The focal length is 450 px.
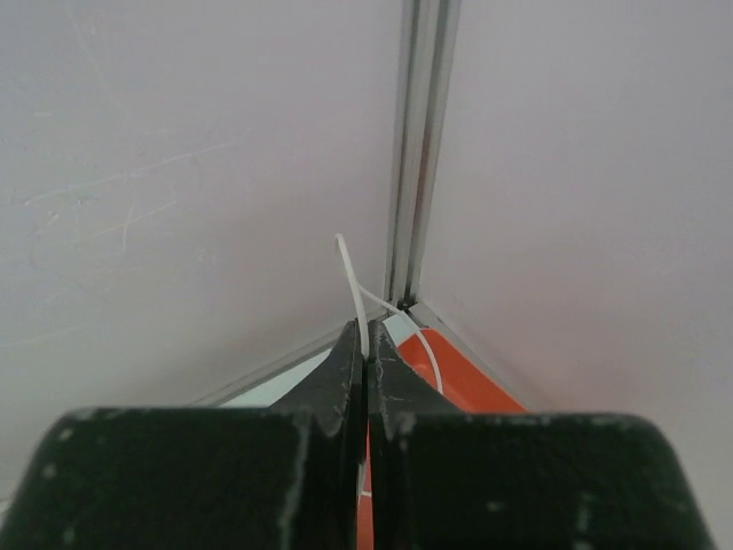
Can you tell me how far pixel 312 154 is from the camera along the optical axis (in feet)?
1.211

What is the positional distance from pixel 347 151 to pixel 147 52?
17.2cm

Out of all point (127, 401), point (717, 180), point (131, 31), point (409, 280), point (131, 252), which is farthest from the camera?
point (409, 280)

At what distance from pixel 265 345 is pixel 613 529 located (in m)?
0.484

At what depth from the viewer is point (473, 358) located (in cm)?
47.4

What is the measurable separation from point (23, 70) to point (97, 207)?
90 millimetres

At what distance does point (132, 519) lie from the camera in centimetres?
3.0

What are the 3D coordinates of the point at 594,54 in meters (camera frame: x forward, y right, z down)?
(0.255, 0.129, -0.129)

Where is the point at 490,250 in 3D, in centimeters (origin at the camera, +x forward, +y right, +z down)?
(39.6, 10.6, -2.5)

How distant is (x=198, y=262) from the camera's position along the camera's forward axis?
0.373m

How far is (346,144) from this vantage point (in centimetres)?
38.4

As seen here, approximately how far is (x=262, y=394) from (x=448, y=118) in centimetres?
30.6

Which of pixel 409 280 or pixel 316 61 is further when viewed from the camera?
pixel 409 280

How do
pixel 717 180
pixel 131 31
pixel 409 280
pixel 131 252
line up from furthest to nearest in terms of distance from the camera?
pixel 409 280 → pixel 131 252 → pixel 131 31 → pixel 717 180

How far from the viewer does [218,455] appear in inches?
1.26

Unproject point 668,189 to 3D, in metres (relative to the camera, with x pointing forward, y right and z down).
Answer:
(0.249, 0.167, -0.050)

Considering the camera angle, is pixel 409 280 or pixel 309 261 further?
pixel 409 280

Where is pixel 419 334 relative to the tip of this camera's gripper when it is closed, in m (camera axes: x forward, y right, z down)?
(0.266, 0.048, 0.034)

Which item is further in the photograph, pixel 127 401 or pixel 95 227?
pixel 127 401

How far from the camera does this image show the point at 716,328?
25.7 centimetres

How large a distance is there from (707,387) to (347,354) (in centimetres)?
27.5

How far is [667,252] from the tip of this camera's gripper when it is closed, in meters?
0.214

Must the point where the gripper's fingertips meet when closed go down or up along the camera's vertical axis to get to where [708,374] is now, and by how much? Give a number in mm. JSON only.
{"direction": "down", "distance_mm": 41}

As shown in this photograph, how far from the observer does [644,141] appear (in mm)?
250

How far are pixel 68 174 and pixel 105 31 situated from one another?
0.293 feet

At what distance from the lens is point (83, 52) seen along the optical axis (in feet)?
0.794

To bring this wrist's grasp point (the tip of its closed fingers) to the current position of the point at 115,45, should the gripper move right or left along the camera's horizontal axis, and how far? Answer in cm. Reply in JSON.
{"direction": "left", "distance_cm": 14.1}
